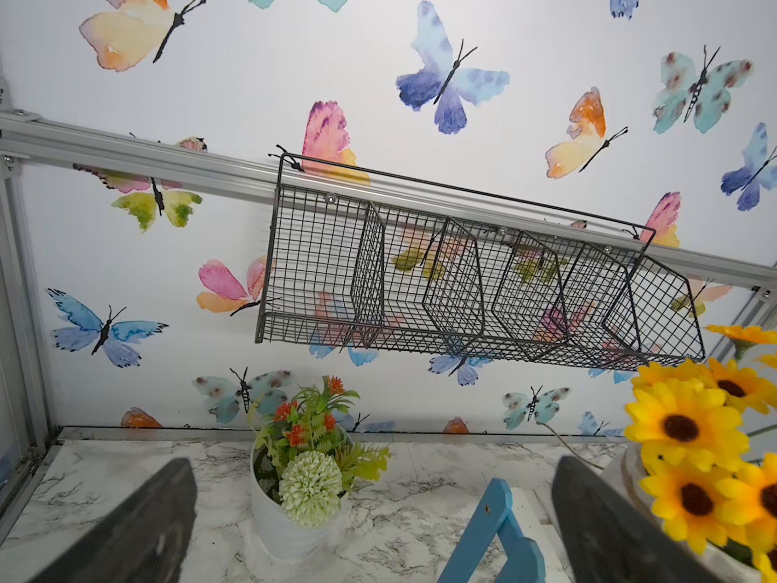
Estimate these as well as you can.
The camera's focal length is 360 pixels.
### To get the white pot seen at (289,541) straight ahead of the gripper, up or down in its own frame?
down

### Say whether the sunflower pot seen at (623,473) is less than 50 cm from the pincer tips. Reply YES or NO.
YES

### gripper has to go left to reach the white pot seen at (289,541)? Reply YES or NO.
YES

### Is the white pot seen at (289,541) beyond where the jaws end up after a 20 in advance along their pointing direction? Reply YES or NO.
NO

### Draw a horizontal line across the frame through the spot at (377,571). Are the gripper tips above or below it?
above

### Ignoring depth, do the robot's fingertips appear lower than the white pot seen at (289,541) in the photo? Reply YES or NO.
NO

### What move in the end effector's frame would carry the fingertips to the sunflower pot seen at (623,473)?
15.9 cm to the right, 12.2 cm down and 8.4 cm forward

